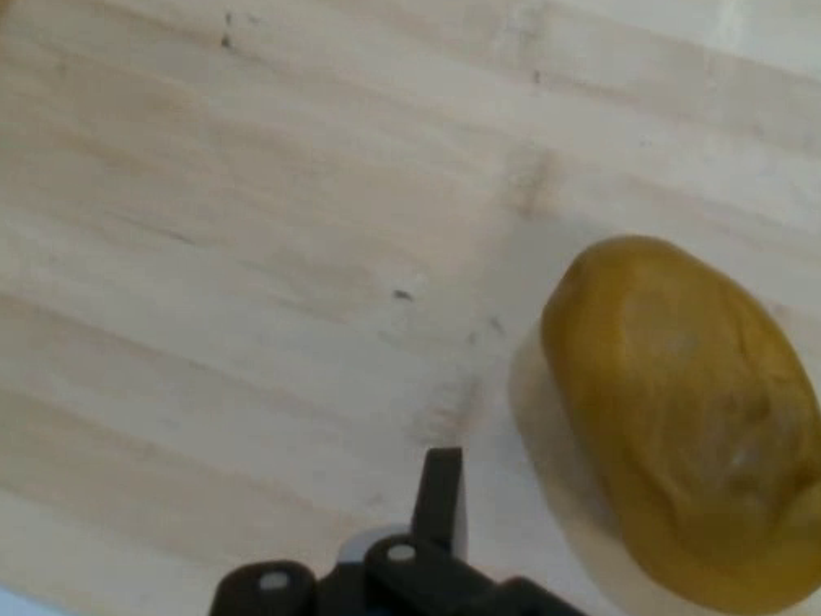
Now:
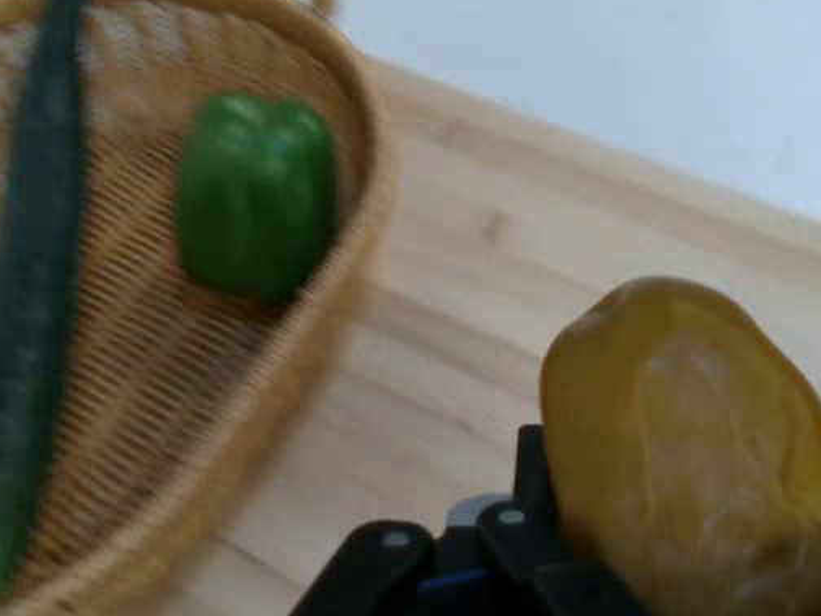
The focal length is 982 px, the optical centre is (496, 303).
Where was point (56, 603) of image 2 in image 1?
out of view
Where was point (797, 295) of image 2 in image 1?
out of view
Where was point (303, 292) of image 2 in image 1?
out of view
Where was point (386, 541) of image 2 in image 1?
on the gripper
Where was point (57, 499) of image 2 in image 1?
out of view
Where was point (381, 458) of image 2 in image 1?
[107, 102]
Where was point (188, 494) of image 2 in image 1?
out of view
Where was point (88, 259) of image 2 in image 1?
out of view
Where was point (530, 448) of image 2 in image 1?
on the gripper
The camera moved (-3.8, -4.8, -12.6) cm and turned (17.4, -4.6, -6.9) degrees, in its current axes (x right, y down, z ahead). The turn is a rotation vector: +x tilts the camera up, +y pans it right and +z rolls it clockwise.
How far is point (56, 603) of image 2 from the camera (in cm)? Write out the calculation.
In image 1: out of view, so can't triangulate
Estimated depth ≈ 33.1 cm
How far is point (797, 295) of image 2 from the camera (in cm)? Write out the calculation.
In image 1: out of view, so can't triangulate
Estimated depth ≈ 48.3 cm
